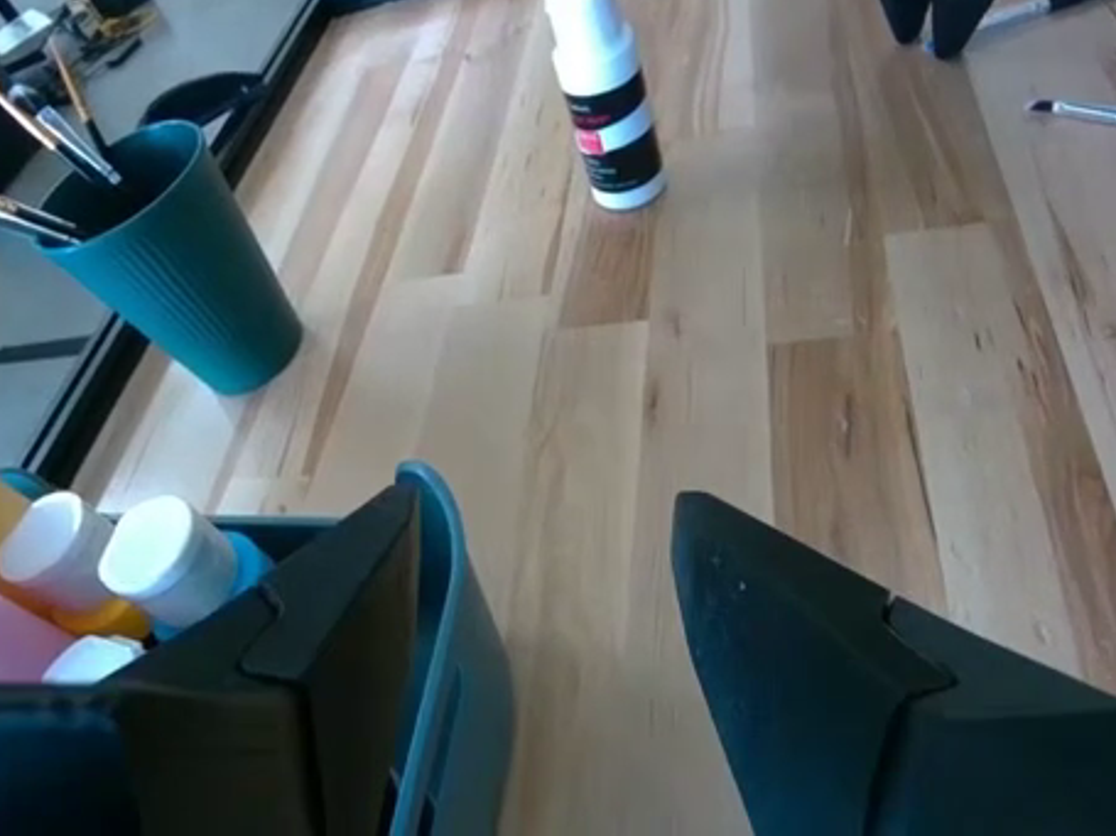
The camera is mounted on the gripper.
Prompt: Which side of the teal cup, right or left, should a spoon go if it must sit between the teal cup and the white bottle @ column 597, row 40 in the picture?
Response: right

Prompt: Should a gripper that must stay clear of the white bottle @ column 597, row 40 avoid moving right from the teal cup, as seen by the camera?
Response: yes

